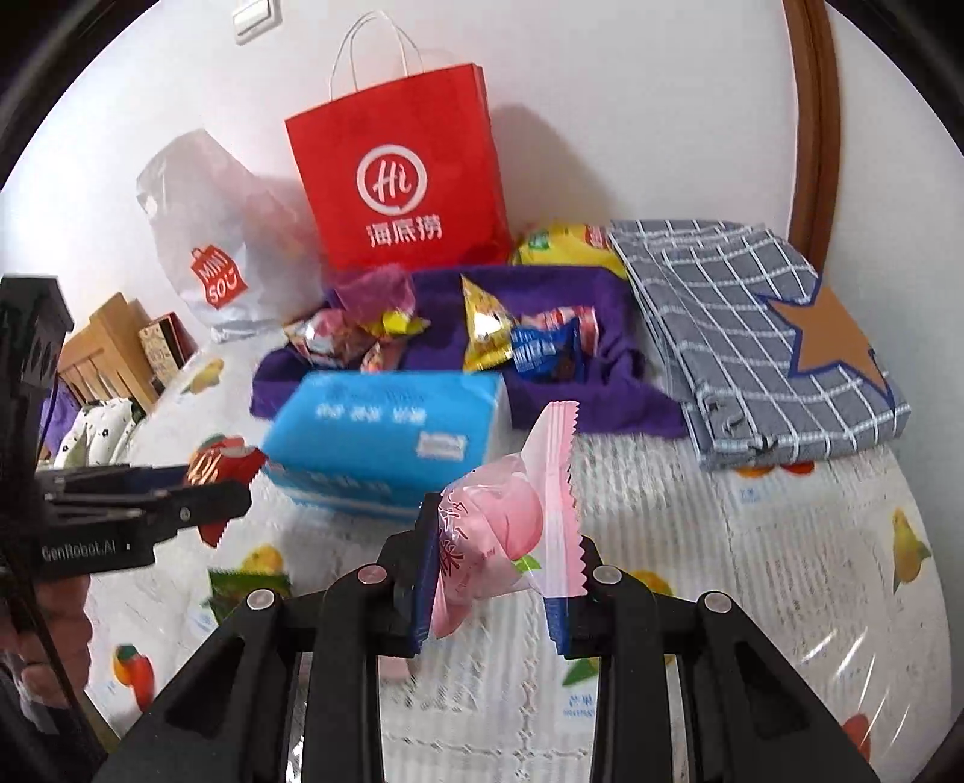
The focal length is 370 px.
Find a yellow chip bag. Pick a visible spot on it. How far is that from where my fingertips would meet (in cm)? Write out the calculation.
Where the fingertips would meet: pixel (492, 511), depth ≈ 12.9 cm
Yellow chip bag: pixel (487, 319), depth ≈ 29.9 cm
Forward = object depth - fingertip depth = 29.9 - 12.9 = 17.0 cm
Right of the fingertips ≈ -0.3 cm
Down from the fingertips ≈ -11.0 cm
Straight-line distance = √(forward² + right² + down²) = √(17.0² + (-0.3)² + (-11.0)²) = 20.3 cm
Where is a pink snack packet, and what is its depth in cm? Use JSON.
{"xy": [507, 517], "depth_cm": 9.1}
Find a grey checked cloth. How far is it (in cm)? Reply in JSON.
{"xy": [701, 278], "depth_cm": 34.3}
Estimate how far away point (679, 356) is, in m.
0.242
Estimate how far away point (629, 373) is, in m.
0.244
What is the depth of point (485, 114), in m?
0.291
